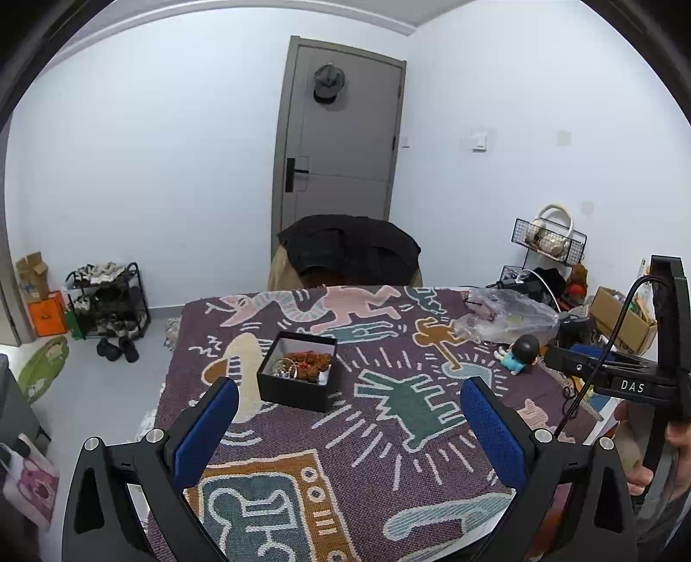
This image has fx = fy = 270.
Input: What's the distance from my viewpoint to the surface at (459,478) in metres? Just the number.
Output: 0.280
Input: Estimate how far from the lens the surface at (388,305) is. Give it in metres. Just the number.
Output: 0.700
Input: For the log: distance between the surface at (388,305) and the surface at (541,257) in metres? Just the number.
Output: 0.713
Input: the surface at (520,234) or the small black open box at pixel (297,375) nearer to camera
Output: small black open box at pixel (297,375)
